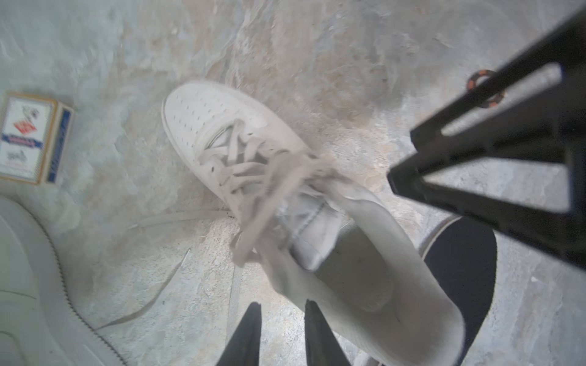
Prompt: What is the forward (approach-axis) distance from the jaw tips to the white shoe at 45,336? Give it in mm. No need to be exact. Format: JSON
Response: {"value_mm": 64}

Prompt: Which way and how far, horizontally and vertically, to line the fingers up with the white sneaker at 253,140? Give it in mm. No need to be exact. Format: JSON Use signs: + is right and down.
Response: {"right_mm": -26, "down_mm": -46}

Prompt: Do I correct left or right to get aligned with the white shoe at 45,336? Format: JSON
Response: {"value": "left"}

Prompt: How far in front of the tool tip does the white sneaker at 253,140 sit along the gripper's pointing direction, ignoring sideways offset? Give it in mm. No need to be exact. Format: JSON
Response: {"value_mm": 112}

